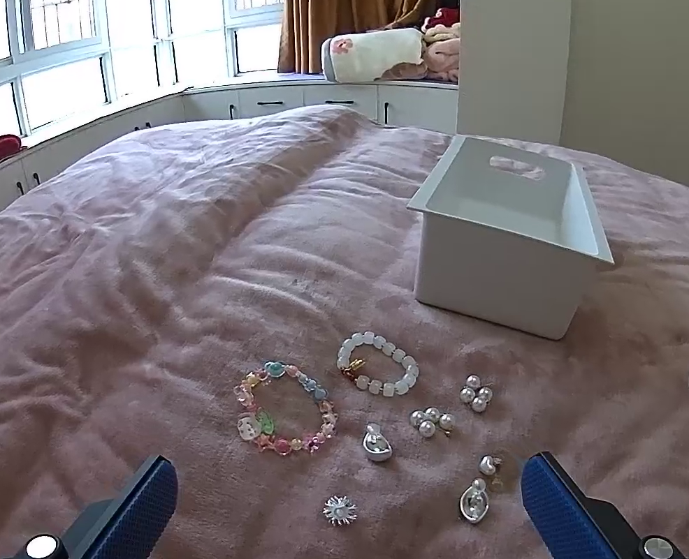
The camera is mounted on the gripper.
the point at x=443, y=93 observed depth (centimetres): 166.8
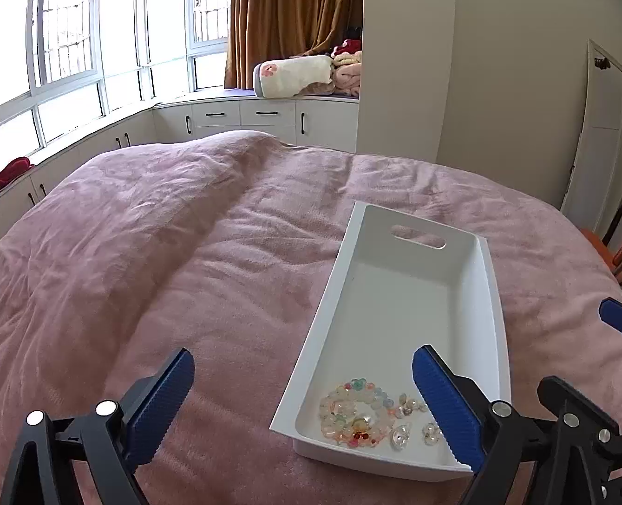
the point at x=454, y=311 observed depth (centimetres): 34.3
